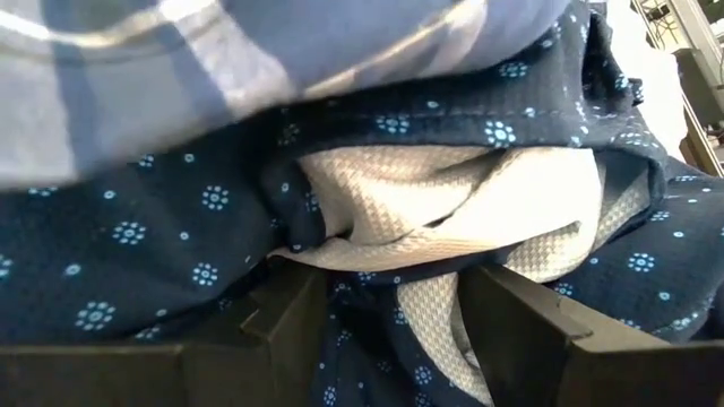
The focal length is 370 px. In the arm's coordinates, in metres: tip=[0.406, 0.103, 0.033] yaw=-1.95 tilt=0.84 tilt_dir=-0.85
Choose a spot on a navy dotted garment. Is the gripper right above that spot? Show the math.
Navy dotted garment: pixel (373, 338)
Where the gripper would land: (393, 267)
Error right in the picture ≈ -0.003 m
Error up in the picture ≈ -0.019 m
Picture right, in the arm's axes = (cos(yaw), sin(yaw)) = (cos(-1.95), sin(-1.95)) = (-0.370, -0.929)
Picture up, in the arm's axes = (-sin(yaw), cos(yaw)) = (0.929, -0.370)
Move = error right × picture right + error up × picture up = -0.003 × (-0.370, -0.929) + (-0.019) × (0.929, -0.370) = (-0.017, 0.010) m
New position = tip + move = (0.406, 0.103) + (-0.017, 0.010) = (0.389, 0.113) m
Length of the move = √((-0.017)² + 0.010²) = 0.01972 m
Lined up (within 0.02 m)? 0.01972 < 0.02, so yes
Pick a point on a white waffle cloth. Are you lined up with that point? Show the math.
White waffle cloth: pixel (436, 328)
Where the gripper would land: (393, 267)
Error right in the picture ≈ 0.004 m
Error up in the picture ≈ -0.018 m
Picture right, in the arm's axes = (cos(yaw), sin(yaw)) = (cos(-1.95), sin(-1.95)) = (-0.370, -0.929)
Picture up, in the arm's axes = (-sin(yaw), cos(yaw)) = (0.929, -0.370)
Move = error right × picture right + error up × picture up = 0.004 × (-0.370, -0.929) + (-0.018) × (0.929, -0.370) = (-0.018, 0.003) m
New position = tip + move = (0.406, 0.103) + (-0.018, 0.003) = (0.388, 0.106) m
Length of the move = √((-0.018)² + 0.003²) = 0.018 m
Lined up (within 0.02 m)? 0.018 < 0.02, so yes
